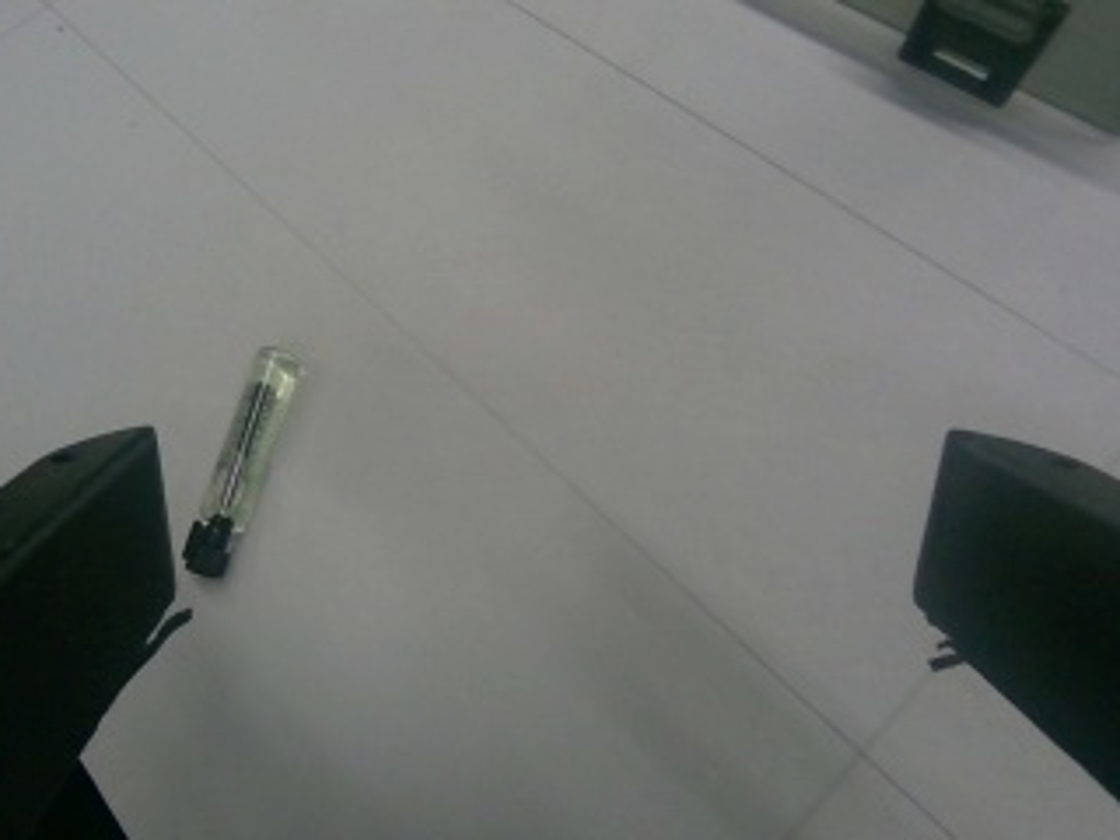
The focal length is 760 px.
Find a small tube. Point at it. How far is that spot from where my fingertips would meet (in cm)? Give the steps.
Where the fingertips would meet: at (527, 477), depth ≈ 11.2 cm
Small tube: at (229, 502), depth ≈ 16.1 cm
Forward = object depth - fingertip depth = 16.1 - 11.2 = 4.9 cm
Right of the fingertips ≈ -5.9 cm
Down from the fingertips ≈ 0.9 cm
Distance = √(forward² + right² + down²) = √(4.9² + (-5.9)² + 0.9²) = 7.7 cm
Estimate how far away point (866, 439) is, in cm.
15.5
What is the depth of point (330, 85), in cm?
21.5
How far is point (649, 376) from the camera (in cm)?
16.8
